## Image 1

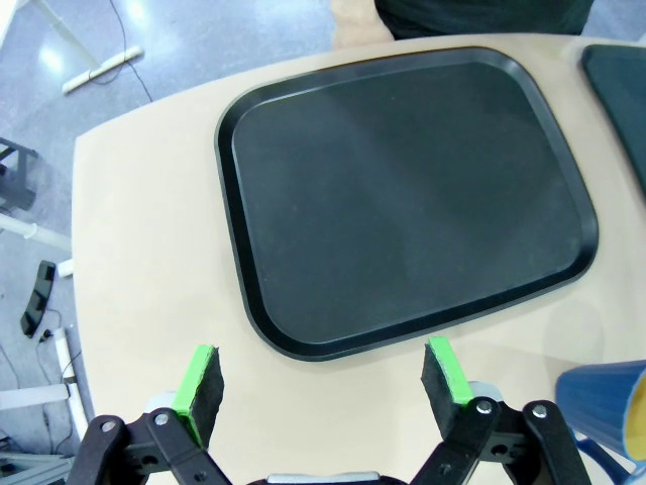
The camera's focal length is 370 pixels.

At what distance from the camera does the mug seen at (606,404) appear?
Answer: 189 mm
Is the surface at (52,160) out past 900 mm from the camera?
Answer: yes
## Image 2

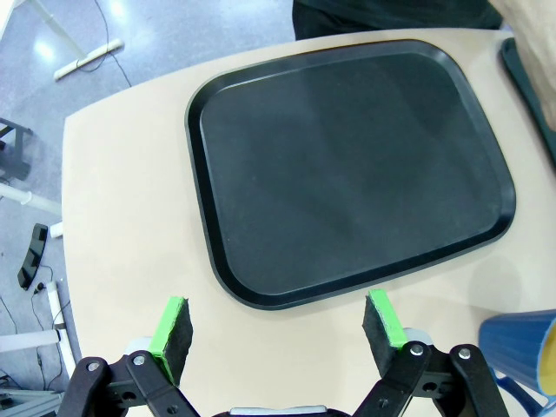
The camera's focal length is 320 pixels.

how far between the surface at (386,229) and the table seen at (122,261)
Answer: 280 mm
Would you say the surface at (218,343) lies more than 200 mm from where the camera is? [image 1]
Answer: yes
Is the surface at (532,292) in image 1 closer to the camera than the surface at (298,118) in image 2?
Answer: yes
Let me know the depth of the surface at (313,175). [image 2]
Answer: 316 mm
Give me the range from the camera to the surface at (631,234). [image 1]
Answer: 299 mm
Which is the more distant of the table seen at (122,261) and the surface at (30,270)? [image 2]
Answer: the surface at (30,270)
